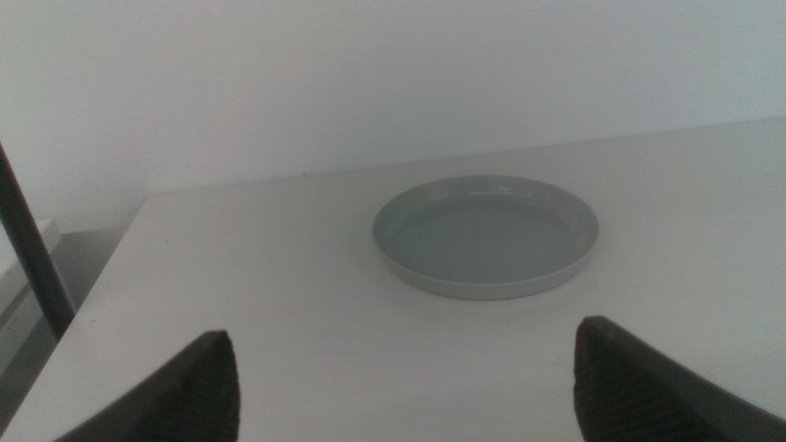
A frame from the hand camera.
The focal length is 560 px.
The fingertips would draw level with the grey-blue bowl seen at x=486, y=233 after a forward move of 35.5 centimeters.
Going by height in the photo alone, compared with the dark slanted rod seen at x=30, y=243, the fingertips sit lower.
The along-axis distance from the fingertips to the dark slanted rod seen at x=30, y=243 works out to 26.6 centimeters.
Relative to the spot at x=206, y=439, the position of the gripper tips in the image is higher.
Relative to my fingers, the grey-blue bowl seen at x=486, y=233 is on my right.
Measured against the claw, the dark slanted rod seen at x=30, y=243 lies left.
